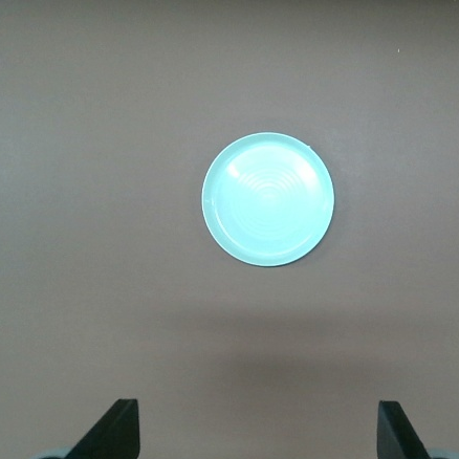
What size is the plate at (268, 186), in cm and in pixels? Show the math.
Actual size: about 18.7 cm
Edges: (268, 132), (268, 265)
Apparent size = 265 - 132 = 133 px
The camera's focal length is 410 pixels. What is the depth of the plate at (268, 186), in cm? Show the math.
Distance from the camera = focal length * actual size / apparent size = 410 * 18.7 / 133 = 57.6 cm
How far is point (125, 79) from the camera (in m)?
0.575
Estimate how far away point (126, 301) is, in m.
0.605
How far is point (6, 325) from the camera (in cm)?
62.1
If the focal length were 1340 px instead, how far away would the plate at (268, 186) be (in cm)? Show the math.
Distance from the camera = focal length * actual size / apparent size = 1340 * 18.7 / 133 = 188.4 cm
